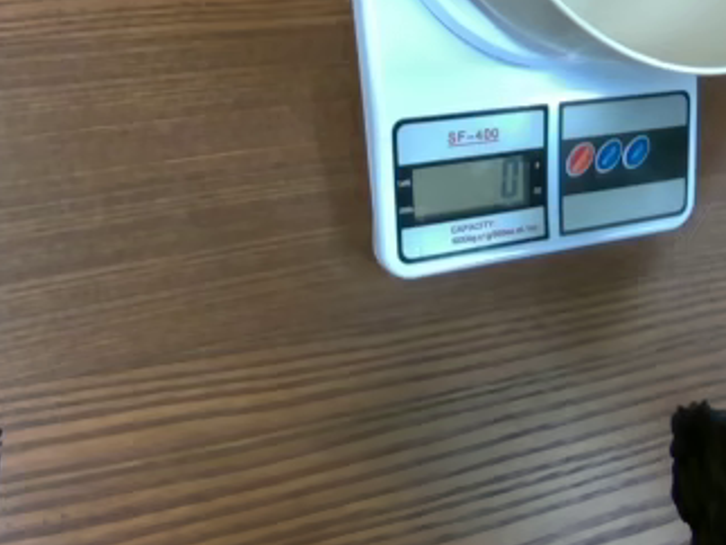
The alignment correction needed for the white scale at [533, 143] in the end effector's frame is 7.2 centimeters to the right and 4.2 centimeters down.
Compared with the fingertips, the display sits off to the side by 4.3 centimeters to the right.
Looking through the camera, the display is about 28.2 centimeters away.
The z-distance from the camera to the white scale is 29.0 centimeters.
